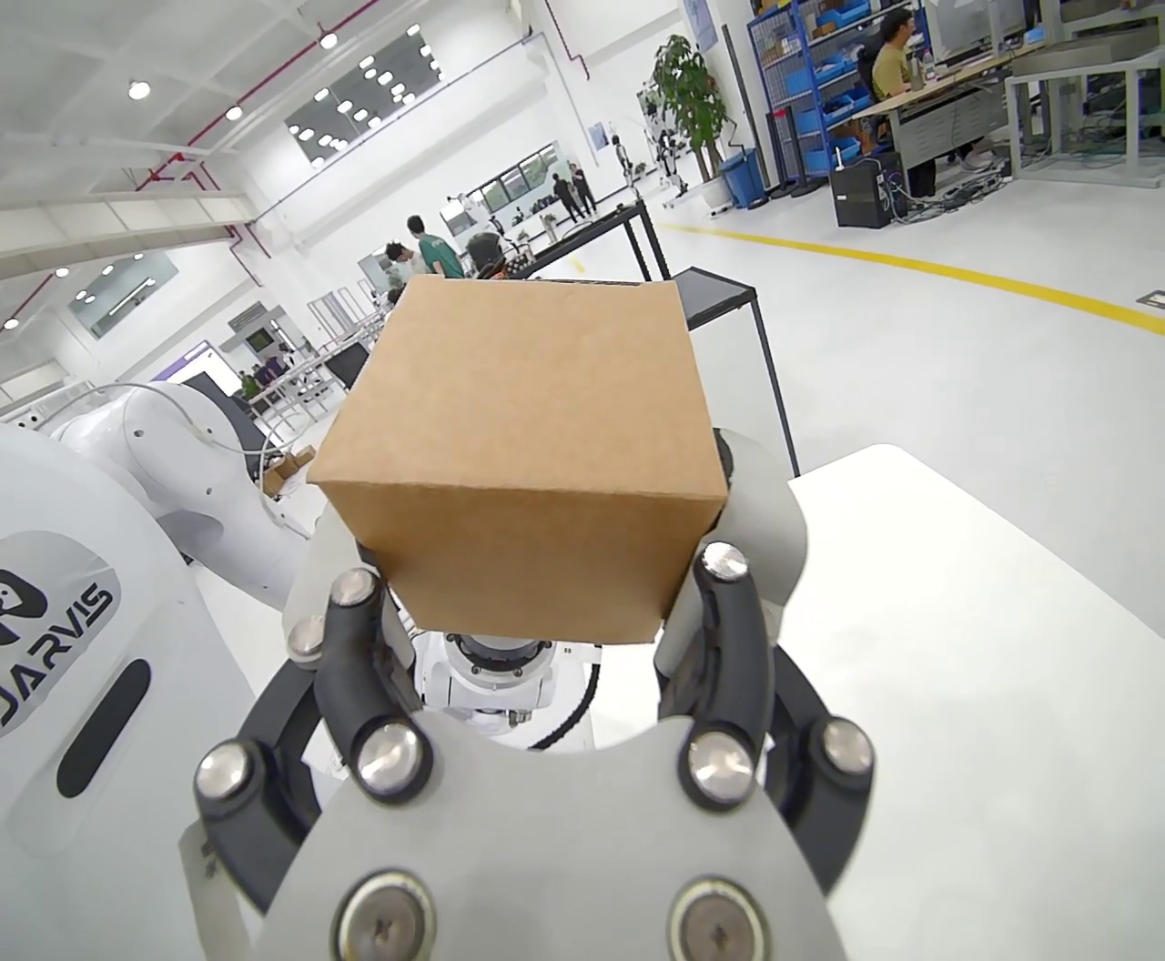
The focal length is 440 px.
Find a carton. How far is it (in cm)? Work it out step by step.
Position in the image: (530, 475)
Edges: (317, 458), (719, 464)
Span in pixels = √((719 - 317)² + (464 - 458)²) = 402 px
Actual span ≈ 7.7 cm
Depth = focal length × actual span / span in pixels = 440 × 7.7 / 402 = 8.4 cm
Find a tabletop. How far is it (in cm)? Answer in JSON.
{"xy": [911, 591], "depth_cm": 52.2}
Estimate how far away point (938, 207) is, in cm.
295.5
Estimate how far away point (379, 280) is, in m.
5.93
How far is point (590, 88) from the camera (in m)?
5.55
